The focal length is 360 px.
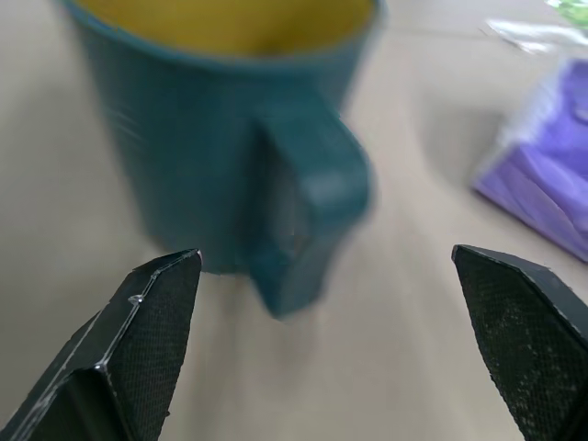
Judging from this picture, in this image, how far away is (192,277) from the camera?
90 millimetres

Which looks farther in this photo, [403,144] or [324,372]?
[403,144]

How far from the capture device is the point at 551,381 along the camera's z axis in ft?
0.209

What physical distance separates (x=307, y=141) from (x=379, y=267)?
0.268 ft

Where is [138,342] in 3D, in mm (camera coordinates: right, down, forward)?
(-27, 22, 64)

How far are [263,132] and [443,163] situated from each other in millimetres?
145

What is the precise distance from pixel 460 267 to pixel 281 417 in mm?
70

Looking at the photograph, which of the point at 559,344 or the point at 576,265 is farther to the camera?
the point at 576,265

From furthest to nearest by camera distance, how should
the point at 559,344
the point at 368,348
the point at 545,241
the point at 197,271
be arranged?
1. the point at 545,241
2. the point at 368,348
3. the point at 197,271
4. the point at 559,344

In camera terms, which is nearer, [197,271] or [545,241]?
[197,271]

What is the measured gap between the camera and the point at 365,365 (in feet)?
0.407

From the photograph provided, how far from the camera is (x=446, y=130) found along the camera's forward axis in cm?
21.5

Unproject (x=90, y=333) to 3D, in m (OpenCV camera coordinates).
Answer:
(-0.034, 0.019, 0.061)

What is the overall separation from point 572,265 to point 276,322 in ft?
0.476

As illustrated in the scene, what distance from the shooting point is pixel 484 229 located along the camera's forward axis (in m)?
0.173

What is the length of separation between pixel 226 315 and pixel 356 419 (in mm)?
54

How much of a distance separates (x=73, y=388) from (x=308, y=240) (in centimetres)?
5.3

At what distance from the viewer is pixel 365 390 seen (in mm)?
119

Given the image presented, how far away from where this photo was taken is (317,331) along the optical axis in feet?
0.423

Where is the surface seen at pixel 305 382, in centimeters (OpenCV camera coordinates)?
(0.5, 5.3, 11.9)

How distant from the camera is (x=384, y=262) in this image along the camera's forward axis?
0.149 m

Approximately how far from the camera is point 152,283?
0.071 metres

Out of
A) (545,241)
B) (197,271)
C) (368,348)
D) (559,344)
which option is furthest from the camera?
(545,241)
